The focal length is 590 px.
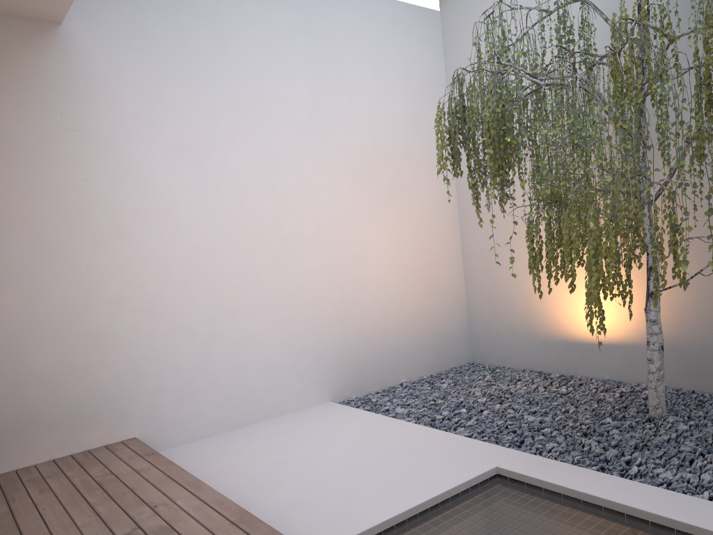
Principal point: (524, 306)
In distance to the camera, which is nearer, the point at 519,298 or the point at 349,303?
the point at 349,303

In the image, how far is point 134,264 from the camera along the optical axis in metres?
3.63

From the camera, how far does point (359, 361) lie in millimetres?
4777

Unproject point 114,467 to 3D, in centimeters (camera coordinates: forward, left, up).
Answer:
(312, 215, -86)

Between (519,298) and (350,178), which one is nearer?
(350,178)

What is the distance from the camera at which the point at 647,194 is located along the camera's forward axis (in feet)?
8.57

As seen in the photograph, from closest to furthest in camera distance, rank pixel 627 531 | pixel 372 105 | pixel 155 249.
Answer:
pixel 627 531 → pixel 155 249 → pixel 372 105

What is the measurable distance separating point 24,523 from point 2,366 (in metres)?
1.16

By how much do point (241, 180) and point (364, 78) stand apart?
4.39ft

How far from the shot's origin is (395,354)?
5.02m

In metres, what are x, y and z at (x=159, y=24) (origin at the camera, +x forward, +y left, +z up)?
(3.68, 2.31, 1.78)

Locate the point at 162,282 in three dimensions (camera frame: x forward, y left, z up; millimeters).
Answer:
(3740, 2295, 157)

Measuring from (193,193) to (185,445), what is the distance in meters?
1.66

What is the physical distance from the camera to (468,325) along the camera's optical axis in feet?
18.4

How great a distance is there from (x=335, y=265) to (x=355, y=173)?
76 centimetres

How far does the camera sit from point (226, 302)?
4023 millimetres

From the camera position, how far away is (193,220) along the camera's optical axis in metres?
3.86

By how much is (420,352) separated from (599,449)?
8.22 ft

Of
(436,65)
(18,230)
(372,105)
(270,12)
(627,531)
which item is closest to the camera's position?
(627,531)

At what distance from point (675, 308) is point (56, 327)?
12.5 ft

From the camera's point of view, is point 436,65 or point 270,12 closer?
point 270,12

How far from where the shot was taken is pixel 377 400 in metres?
4.59

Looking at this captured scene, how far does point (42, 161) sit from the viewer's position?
10.8 ft
